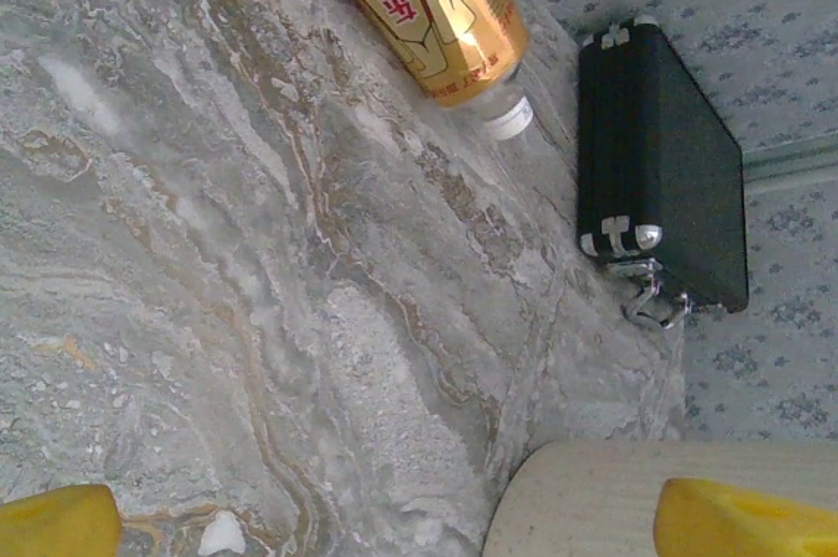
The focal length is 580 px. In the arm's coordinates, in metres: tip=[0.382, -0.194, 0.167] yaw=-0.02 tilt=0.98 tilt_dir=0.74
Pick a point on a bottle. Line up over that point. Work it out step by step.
Bottle: at (438, 0)
Going straight down, the gripper lands at: (64, 450)
Error right in the image ≈ 0.135 m
Error up in the image ≈ 0.211 m
Image right, in the arm's axes = (cos(yaw), sin(yaw)) = (cos(-0.02), sin(-0.02)) = (1.000, -0.020)
Image up, in the arm's axes = (-sin(yaw), cos(yaw)) = (0.020, 1.000)
Move = error right × image right + error up × image up = 0.135 × (1.000, -0.020) + 0.211 × (0.020, 1.000) = (0.139, 0.208) m
New position = tip + move = (0.382, -0.194) + (0.139, 0.208) = (0.521, 0.014) m
Length of the move = √(0.139² + 0.208²) = 0.250 m
Already lined up (within 0.02 m)? 0.250 ≥ 0.02, so no
